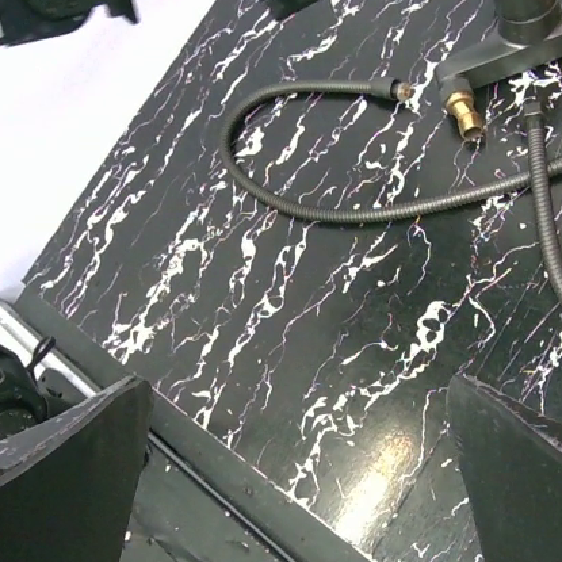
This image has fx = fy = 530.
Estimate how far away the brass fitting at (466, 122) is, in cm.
47.8
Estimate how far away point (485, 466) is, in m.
0.118
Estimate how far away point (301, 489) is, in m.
0.434
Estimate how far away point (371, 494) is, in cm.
40.7
